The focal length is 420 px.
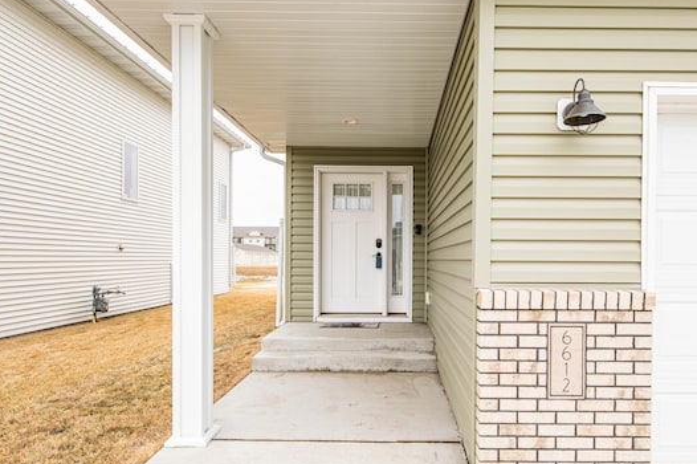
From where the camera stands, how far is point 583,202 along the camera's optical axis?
1.97 m

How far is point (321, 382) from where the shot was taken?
364cm

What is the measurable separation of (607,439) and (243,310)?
7226mm

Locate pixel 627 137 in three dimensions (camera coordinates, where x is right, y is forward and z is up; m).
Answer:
(1.36, 1.97, 0.46)

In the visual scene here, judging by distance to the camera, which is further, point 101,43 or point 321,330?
point 101,43

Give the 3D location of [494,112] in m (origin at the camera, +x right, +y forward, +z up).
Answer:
(0.72, 2.01, 0.58)

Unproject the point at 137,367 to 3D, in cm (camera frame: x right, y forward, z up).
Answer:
(-207, 420, -134)

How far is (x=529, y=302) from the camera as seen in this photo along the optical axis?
6.13ft

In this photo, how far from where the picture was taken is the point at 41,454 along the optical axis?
2.44 metres

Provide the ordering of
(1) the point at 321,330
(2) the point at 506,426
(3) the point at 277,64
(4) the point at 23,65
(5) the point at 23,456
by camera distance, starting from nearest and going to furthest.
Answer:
(2) the point at 506,426 < (5) the point at 23,456 < (3) the point at 277,64 < (1) the point at 321,330 < (4) the point at 23,65

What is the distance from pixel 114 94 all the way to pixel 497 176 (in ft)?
25.4

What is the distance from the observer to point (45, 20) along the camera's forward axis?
20.3 feet

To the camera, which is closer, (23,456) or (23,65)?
(23,456)

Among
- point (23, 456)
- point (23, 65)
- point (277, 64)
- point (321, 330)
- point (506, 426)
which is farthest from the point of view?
point (23, 65)

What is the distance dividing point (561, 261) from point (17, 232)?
262 inches

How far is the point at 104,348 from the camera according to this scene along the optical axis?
16.7ft

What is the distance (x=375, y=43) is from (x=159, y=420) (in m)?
2.89

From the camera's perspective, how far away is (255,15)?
2.46 m

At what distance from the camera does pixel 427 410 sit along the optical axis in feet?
9.67

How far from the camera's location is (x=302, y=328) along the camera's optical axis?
15.7 feet

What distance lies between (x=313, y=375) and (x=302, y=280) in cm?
167

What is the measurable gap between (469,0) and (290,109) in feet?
7.18

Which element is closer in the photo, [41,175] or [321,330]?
[321,330]
